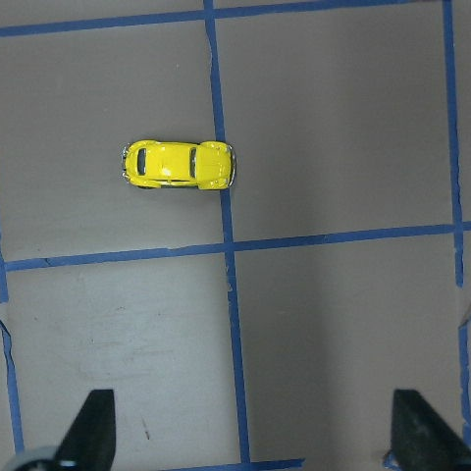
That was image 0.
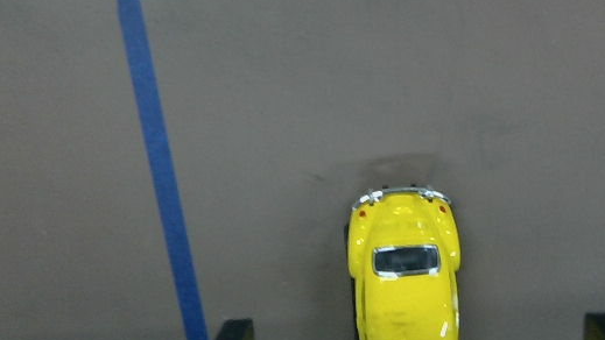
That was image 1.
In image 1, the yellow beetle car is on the right.
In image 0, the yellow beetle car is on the left.
